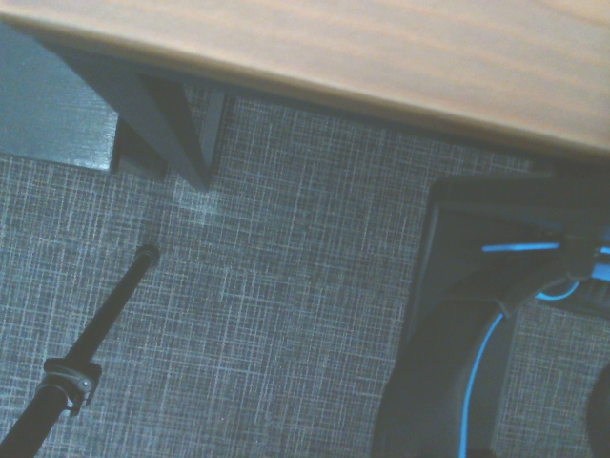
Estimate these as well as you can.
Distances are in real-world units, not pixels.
point (292, 211)–point (303, 233) distance ... 4 centimeters.
point (567, 405) depth from viewpoint ... 97 centimeters.
range to point (368, 292) ... 92 centimeters.
closer one (point (91, 314), point (418, 114)) ... Point (418, 114).
